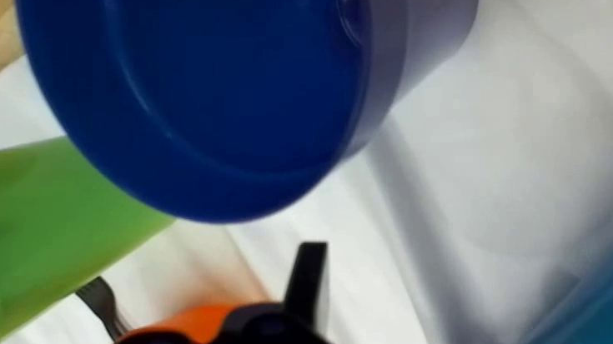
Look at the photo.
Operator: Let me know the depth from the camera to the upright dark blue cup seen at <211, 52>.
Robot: Looks like 177 millimetres.
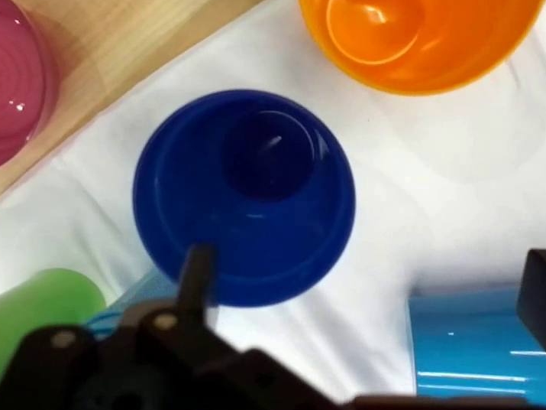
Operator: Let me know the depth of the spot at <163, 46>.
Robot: Looks like 362 millimetres.
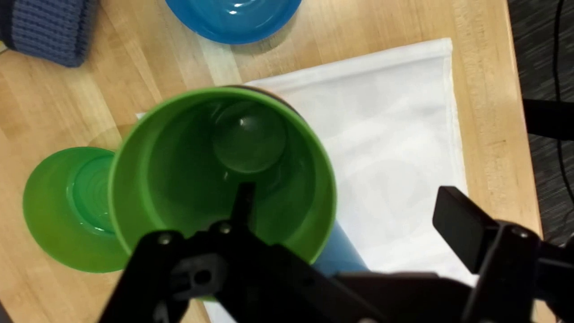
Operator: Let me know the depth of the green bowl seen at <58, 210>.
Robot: Looks like 328 millimetres.
